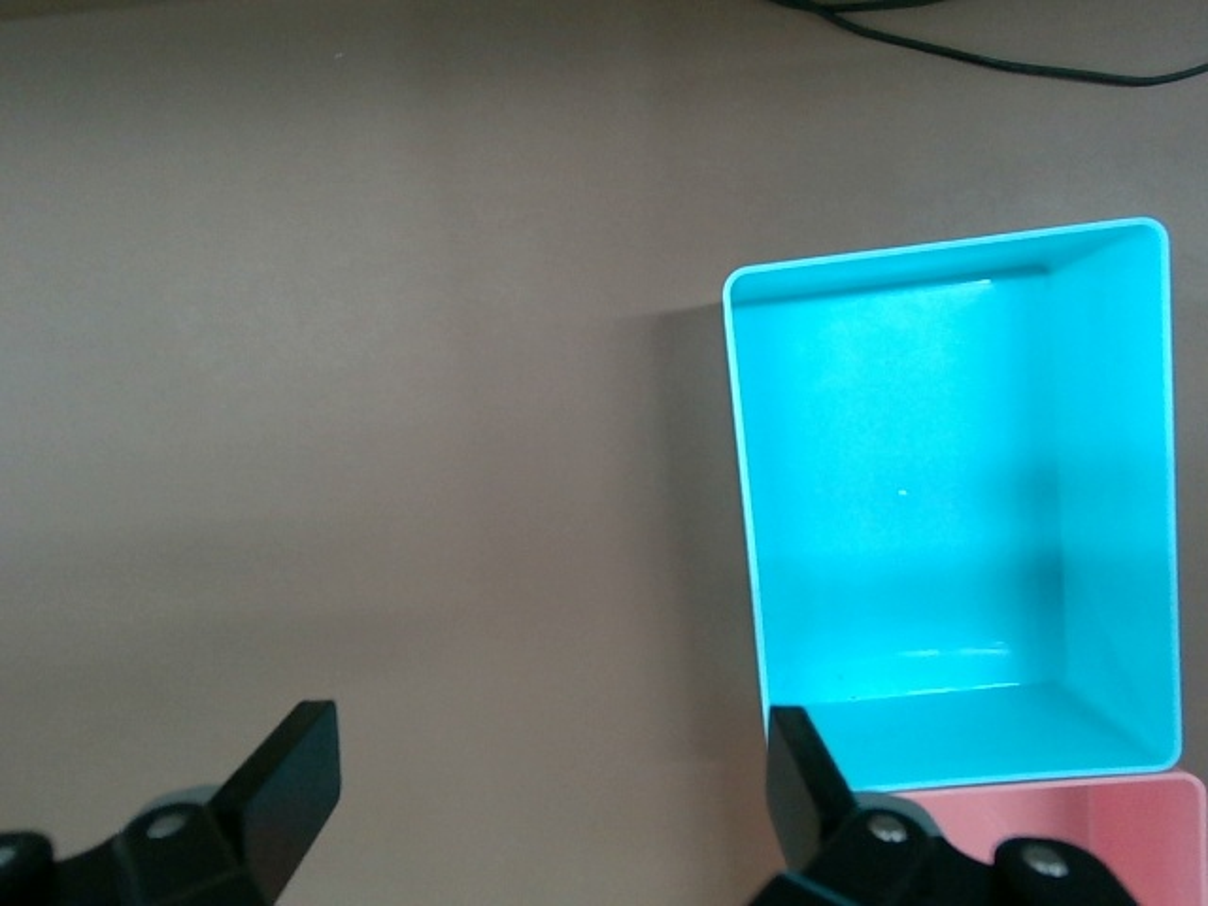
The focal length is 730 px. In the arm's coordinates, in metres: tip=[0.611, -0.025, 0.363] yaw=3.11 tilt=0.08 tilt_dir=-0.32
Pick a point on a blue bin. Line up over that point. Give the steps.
Blue bin: at (954, 406)
Where the gripper would land: (625, 491)
Offset right in the image ≈ 0.229 m
Offset up in the image ≈ 0.058 m
Image right, in the arm's axes = (cos(yaw), sin(yaw)) = (cos(3.11), sin(3.11)) = (-1.000, 0.032)
Image up, in the arm's axes = (-sin(yaw), cos(yaw)) = (-0.032, -1.000)
Move = offset right * image right + offset up * image up = 0.229 * (-1.000, 0.032) + 0.058 * (-0.032, -1.000) = (-0.231, -0.051) m
Goal = tip + move = (0.611, -0.025) + (-0.231, -0.051) = (0.380, -0.076) m
Length of the move = sqrt((-0.231)^2 + (-0.051)^2) = 0.237 m
Already lined up (within 0.02 m)? 0.237 >= 0.02, so no
